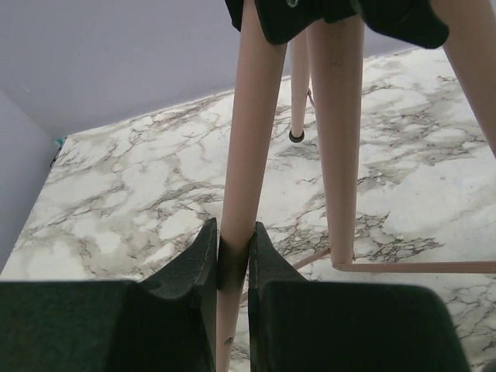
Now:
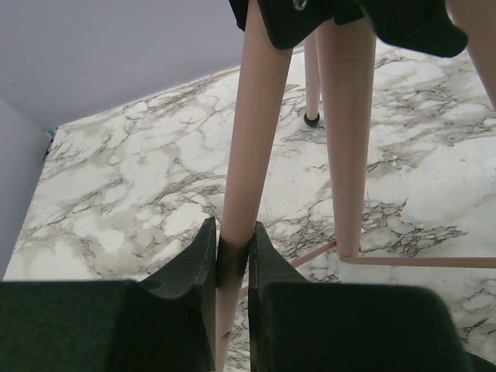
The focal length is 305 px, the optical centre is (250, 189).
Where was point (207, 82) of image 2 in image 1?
[210, 101]
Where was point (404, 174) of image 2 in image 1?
[388, 189]
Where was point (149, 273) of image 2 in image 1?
[143, 274]
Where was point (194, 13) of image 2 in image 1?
[202, 38]
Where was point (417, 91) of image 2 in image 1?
[403, 116]
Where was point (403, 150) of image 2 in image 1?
[387, 168]
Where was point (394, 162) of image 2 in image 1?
[378, 178]
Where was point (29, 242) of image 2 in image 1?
[28, 241]
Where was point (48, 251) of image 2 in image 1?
[46, 250]
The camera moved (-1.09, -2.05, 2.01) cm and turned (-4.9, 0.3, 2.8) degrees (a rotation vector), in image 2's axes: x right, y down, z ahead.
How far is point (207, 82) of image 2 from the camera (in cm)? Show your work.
Match in image 1: (210, 101)
Lens distortion: small
Without the rotation = (210, 101) rotated by (4.9, -0.3, -2.8) degrees = (202, 74)
Parallax in y = 74 − 82 = -8 px, too small to triangulate
Depth ≈ 49.5 cm
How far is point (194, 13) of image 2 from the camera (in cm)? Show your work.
Match in image 1: (202, 38)
Lens distortion: small
Without the rotation = (202, 38) rotated by (4.9, -0.3, -2.8) degrees = (190, 7)
Parallax in y = 7 − 13 = -6 px, too small to triangulate
Depth ≈ 43.5 cm
